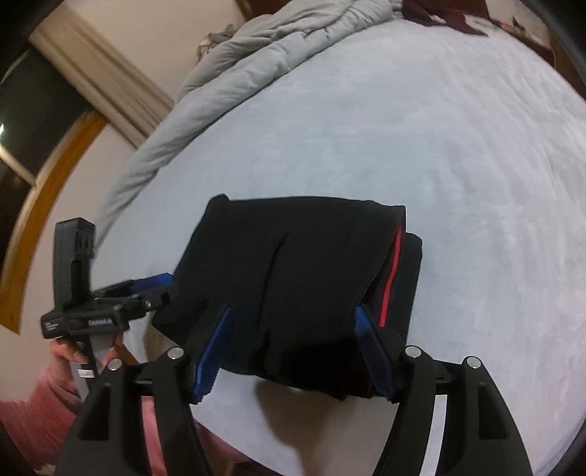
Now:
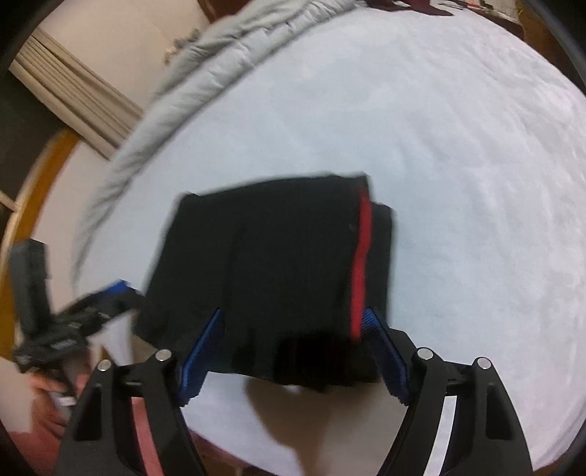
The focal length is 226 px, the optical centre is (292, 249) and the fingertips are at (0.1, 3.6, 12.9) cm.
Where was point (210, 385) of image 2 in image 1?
[226, 384]
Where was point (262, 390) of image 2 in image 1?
[272, 392]
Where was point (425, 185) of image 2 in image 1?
[451, 217]
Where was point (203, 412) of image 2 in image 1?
[217, 410]
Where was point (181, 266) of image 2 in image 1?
[210, 269]
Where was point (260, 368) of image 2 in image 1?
[274, 370]
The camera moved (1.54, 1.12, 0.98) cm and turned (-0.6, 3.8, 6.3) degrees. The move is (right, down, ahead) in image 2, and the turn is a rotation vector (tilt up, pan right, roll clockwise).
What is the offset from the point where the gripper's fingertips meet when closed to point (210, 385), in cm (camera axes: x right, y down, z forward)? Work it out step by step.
Match in image 1: (226, 384)
Lens distortion: too large to triangulate
Estimated depth ≈ 20.7 cm
Right of the camera ≈ -9.2 cm
Down from the camera ≈ 15.2 cm
Offset = (right, down, depth) - fingertips = (-9.2, 15.2, 20.7) - (0.1, 3.6, 12.9) = (-9.3, 11.6, 7.8) cm
Between the fingers? no
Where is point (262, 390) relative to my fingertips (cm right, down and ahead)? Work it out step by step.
Match in image 1: (272, 392)
Lens distortion: too large to triangulate
Estimated depth ≈ 18.3 cm
Right of the camera ≈ -2.8 cm
Down from the camera ≈ 13.4 cm
Offset = (right, down, depth) - fingertips = (-2.8, 13.4, 18.3) - (0.1, 3.6, 12.9) = (-2.9, 9.8, 5.4) cm
Between the fingers? no
